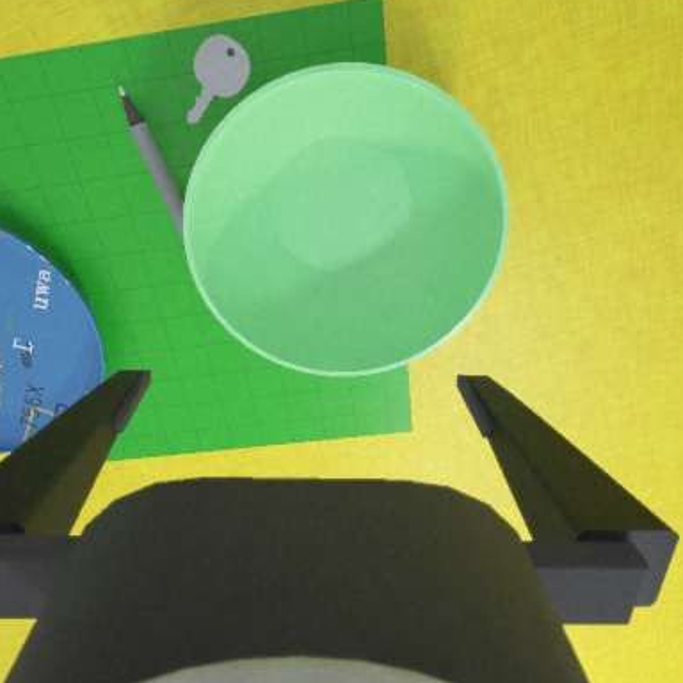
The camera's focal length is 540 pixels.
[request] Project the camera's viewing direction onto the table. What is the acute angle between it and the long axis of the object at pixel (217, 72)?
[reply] 41 degrees
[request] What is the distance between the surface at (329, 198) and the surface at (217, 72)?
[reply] 8.7 cm
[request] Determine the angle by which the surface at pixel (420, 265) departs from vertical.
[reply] 48 degrees
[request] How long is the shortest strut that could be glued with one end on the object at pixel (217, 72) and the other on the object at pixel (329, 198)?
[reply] 2.5 cm
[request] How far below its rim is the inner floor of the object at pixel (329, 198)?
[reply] 5.5 cm
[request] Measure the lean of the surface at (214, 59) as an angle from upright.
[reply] 90 degrees
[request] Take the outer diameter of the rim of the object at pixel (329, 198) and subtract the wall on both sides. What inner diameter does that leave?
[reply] 14.8 cm
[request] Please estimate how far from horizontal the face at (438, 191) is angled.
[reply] 41 degrees
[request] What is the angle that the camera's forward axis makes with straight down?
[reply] 30 degrees
